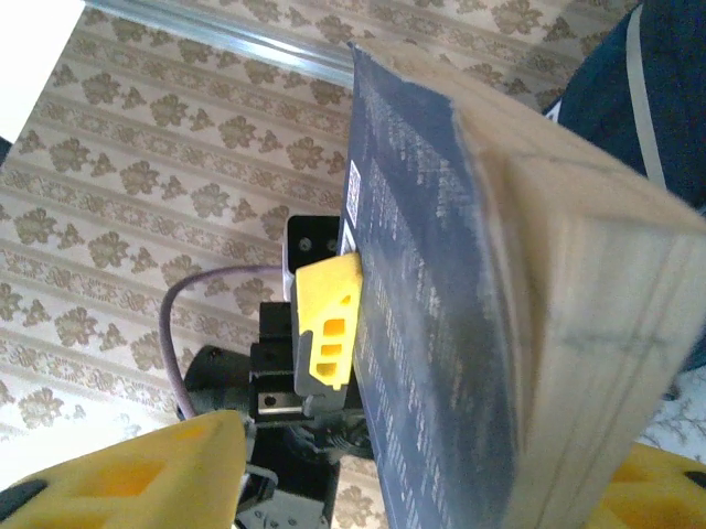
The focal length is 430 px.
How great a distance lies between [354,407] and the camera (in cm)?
21.6

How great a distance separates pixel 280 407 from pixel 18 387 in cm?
72.4

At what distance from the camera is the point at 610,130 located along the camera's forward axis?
0.347 metres

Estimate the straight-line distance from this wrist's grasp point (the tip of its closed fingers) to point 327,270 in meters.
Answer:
0.101

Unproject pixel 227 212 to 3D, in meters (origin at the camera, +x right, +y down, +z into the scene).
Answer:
(-0.233, -0.095, 0.782)

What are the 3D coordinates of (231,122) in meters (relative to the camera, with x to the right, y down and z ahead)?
(-0.236, -0.267, 0.810)

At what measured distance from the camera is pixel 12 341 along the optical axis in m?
0.720

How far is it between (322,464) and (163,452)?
0.808 feet

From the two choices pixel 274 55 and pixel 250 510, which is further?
pixel 274 55

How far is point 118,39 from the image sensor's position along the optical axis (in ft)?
2.693

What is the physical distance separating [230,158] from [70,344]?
425 mm

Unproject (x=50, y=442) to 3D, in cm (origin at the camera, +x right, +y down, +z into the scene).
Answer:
(-50.2, 29.3, 69.8)

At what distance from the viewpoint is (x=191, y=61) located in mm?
824

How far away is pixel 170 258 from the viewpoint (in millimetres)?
761

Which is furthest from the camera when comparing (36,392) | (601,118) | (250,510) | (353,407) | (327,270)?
(36,392)

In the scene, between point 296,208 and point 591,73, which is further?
point 296,208

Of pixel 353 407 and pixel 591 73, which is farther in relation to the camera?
pixel 591 73

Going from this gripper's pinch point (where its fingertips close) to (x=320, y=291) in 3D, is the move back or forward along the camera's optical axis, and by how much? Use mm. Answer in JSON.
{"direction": "forward", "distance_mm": 89}

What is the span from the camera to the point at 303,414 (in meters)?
0.224

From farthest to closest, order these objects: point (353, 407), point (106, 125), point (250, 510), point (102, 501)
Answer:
point (106, 125) → point (250, 510) → point (353, 407) → point (102, 501)

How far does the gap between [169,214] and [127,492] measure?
2.556 feet

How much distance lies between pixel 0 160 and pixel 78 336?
371 millimetres

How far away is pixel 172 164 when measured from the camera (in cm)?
78.9

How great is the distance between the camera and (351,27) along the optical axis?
734mm

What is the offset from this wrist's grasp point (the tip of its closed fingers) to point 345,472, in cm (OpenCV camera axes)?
(-1.9, 31.0, 61.9)

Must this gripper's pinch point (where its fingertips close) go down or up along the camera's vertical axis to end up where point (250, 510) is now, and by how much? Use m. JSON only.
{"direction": "down", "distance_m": 0.132}

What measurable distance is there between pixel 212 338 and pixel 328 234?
0.534 meters
